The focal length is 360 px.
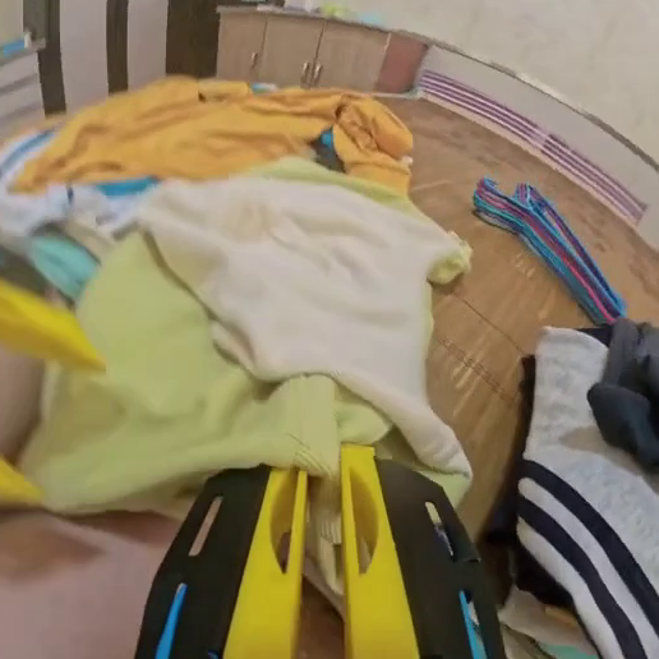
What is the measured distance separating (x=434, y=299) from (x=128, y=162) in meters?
0.50

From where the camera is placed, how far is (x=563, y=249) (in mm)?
636

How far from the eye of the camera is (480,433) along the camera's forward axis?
0.33 metres

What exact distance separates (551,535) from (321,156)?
2.307ft

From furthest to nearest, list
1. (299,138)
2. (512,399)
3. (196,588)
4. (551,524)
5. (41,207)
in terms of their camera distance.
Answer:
(299,138) > (41,207) > (512,399) > (551,524) > (196,588)

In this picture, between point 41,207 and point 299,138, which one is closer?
point 41,207

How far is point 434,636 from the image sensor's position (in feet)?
0.16

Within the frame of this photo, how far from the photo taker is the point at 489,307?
490mm

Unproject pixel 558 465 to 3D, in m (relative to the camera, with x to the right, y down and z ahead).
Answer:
(0.153, 0.077, 0.196)

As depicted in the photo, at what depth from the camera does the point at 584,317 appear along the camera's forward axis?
1.933 ft

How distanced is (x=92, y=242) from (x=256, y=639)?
0.46m

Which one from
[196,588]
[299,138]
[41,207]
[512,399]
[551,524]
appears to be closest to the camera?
[196,588]

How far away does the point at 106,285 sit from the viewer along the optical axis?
256 millimetres

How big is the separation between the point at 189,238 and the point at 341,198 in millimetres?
227

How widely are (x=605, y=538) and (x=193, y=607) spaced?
210 millimetres

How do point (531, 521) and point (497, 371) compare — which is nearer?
point (531, 521)

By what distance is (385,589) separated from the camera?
5.9 cm

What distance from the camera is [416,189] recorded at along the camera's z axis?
2.420 feet

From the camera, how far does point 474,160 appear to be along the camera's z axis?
45.39 inches

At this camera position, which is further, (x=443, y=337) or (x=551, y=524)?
(x=443, y=337)

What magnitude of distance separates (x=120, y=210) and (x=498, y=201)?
66.8 cm

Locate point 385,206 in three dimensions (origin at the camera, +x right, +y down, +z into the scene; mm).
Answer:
(74, -170, 487)

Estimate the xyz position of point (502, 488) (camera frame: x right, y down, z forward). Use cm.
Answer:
(16.6, 13.7, 28.9)
